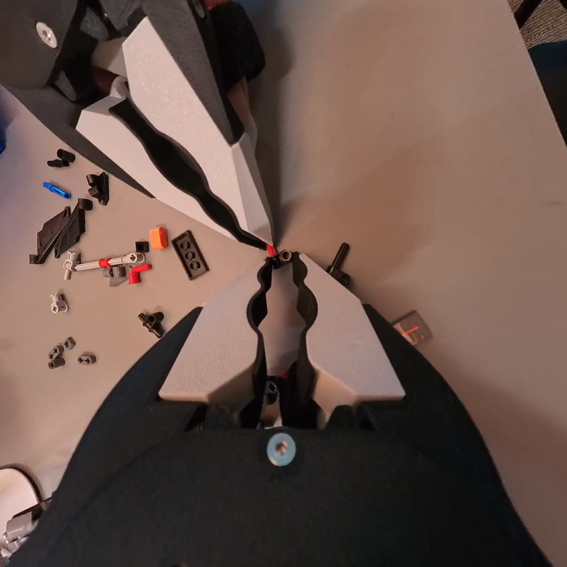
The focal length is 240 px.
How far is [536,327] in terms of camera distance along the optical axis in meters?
0.125

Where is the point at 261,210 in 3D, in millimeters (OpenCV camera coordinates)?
(-12, -38, 125)

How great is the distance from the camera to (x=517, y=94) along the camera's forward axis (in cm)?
12.0

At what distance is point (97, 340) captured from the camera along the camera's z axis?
198 mm

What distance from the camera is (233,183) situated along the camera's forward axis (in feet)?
0.356

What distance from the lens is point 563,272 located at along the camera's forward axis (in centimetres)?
12.1

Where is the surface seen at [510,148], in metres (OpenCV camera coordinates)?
(0.116, -0.069, 0.122)

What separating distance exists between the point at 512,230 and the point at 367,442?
0.459ft

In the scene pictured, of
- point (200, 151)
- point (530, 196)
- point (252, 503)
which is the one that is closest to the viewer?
point (252, 503)

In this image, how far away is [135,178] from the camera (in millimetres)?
119

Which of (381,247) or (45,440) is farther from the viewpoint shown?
(45,440)

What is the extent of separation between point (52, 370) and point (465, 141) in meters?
0.351

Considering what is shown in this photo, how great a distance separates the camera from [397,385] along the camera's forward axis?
6.5cm

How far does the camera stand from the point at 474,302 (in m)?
0.132

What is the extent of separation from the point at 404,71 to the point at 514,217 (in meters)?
0.098

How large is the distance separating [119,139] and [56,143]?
0.152 m

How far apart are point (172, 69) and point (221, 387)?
10.2 cm

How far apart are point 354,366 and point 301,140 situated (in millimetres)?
136

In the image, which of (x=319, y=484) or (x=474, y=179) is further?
(x=474, y=179)

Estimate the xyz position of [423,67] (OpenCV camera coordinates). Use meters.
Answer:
(0.075, -0.116, 0.128)

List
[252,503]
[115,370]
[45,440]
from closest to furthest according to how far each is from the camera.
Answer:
[252,503]
[115,370]
[45,440]

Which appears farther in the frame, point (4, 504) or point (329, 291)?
point (4, 504)

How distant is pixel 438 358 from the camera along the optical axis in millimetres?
138
